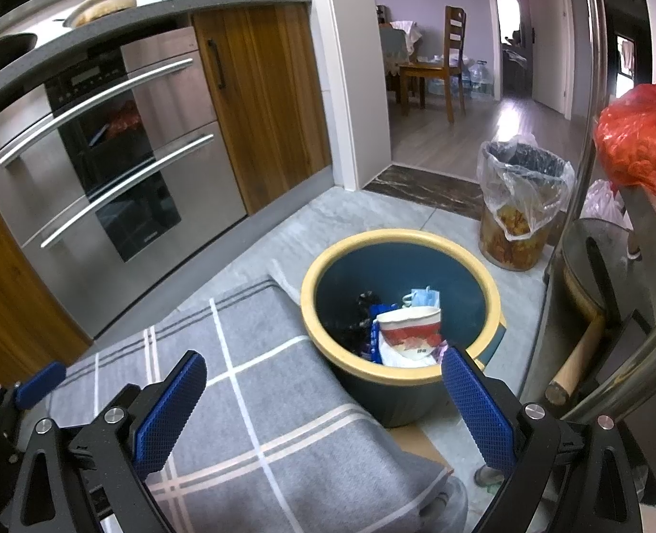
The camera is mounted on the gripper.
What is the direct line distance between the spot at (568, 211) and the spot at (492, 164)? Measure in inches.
8.4

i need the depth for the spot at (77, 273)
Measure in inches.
19.5

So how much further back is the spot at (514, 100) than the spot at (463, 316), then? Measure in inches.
80.4

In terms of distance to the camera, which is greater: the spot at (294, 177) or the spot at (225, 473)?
spot at (294, 177)

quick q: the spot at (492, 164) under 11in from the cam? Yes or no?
No

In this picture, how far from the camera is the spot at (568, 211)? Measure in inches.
19.6

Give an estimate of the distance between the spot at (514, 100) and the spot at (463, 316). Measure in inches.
134.4

